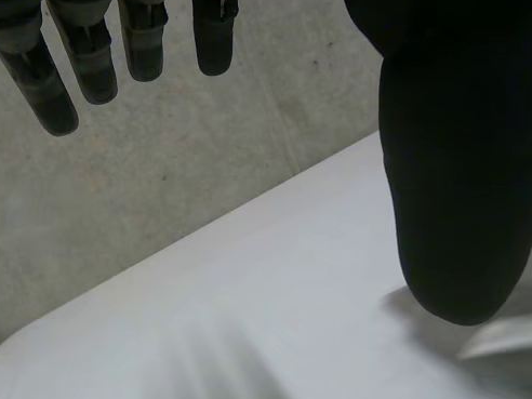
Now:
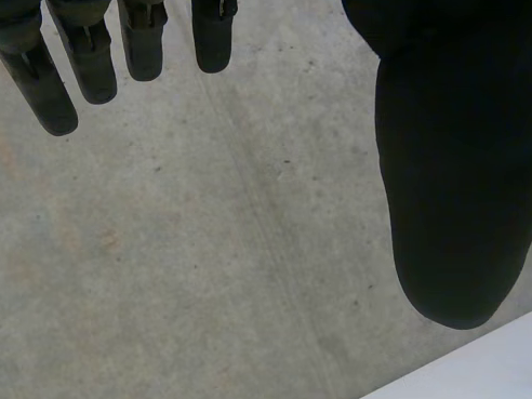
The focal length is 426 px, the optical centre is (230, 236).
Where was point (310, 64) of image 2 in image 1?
out of view
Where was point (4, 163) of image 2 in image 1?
out of view
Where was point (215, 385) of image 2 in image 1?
[174, 154]
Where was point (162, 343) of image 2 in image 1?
[112, 111]
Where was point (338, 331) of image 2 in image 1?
[298, 94]
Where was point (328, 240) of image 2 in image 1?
out of view
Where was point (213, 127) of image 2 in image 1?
out of view
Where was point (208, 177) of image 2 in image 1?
out of view
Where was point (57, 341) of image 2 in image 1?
out of view
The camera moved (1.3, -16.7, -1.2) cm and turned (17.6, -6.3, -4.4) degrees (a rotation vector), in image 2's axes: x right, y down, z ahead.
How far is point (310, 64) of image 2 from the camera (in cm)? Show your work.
In image 1: out of view, so can't triangulate
Estimated depth: about 74.6 cm
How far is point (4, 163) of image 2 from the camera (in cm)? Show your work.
In image 1: out of view, so can't triangulate
Estimated depth: about 65.7 cm
